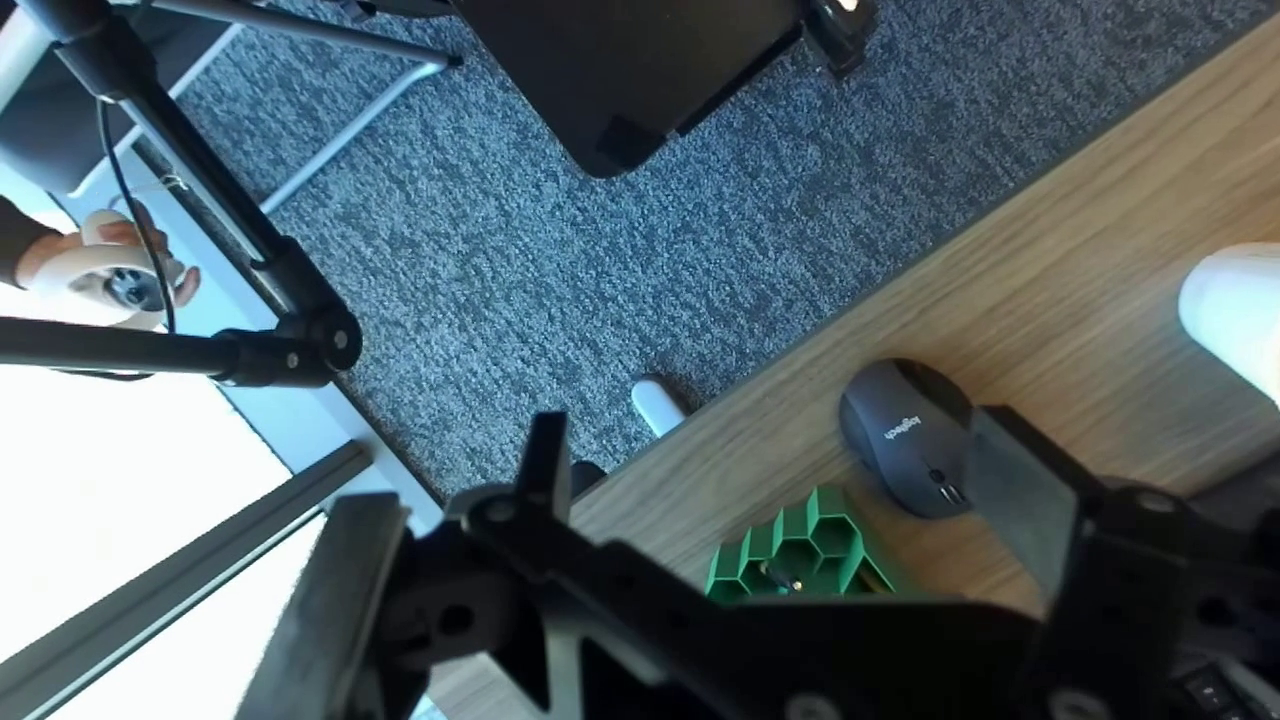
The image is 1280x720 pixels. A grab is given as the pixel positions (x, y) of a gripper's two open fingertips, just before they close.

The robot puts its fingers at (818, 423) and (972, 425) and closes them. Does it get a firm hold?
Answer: Yes

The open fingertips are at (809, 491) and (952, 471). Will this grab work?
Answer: No

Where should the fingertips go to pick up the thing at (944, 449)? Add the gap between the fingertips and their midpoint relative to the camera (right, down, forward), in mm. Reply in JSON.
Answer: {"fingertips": [[833, 437], [979, 403]], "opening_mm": 83, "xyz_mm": [155, 36, 427]}

